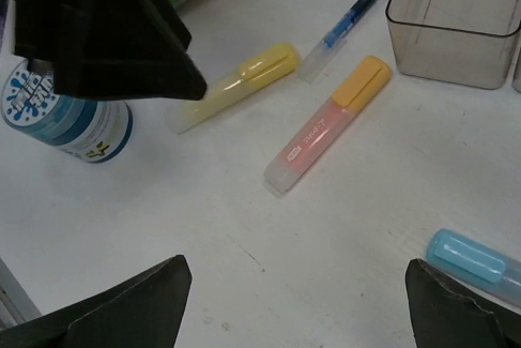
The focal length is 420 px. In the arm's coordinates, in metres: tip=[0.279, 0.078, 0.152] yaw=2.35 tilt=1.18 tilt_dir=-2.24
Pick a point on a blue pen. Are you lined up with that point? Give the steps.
Blue pen: at (327, 47)
Going straight down, the gripper lands at: (359, 302)
Gap right in the image ≈ -0.020 m
Gap up in the image ≈ 0.194 m
Image right, in the arm's axes = (cos(yaw), sin(yaw)) = (cos(2.35), sin(2.35)) = (-0.703, 0.711)
Image up, in the arm's axes = (-sin(yaw), cos(yaw)) = (-0.711, -0.703)
Move = gap right * image right + gap up * image up = -0.020 * (-0.703, 0.711) + 0.194 * (-0.711, -0.703) = (-0.124, -0.151) m
New position = tip + move = (0.279, 0.078) + (-0.124, -0.151) = (0.155, -0.073) m
Distance to move = sqrt((-0.124)^2 + (-0.151)^2) = 0.195 m
Lined up (within 0.02 m)? 0.195 >= 0.02, so no
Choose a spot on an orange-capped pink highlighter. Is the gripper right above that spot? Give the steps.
Orange-capped pink highlighter: at (370, 76)
Going straight down, the gripper lands at: (359, 302)
Gap right in the image ≈ 0.014 m
Gap up in the image ≈ 0.155 m
Image right, in the arm's axes = (cos(yaw), sin(yaw)) = (cos(2.35), sin(2.35)) = (-0.703, 0.711)
Image up, in the arm's axes = (-sin(yaw), cos(yaw)) = (-0.711, -0.703)
Move = gap right * image right + gap up * image up = 0.014 * (-0.703, 0.711) + 0.155 * (-0.711, -0.703) = (-0.120, -0.099) m
New position = tip + move = (0.279, 0.078) + (-0.120, -0.099) = (0.159, -0.021) m
Distance to move = sqrt((-0.120)^2 + (-0.099)^2) = 0.156 m
Lined up (within 0.02 m)? 0.156 >= 0.02, so no
